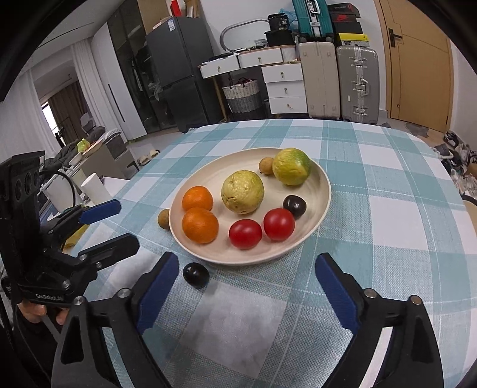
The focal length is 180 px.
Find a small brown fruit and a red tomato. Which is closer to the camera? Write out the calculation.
Small brown fruit: at (163, 218), depth ≈ 23.2 cm
Red tomato: at (279, 221), depth ≈ 17.9 cm
Depths: 17.9 < 23.2
Closer: red tomato
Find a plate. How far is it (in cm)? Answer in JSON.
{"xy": [315, 190], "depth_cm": 22.8}
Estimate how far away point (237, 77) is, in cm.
169.4
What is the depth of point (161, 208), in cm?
29.5
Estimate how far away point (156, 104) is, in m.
2.235
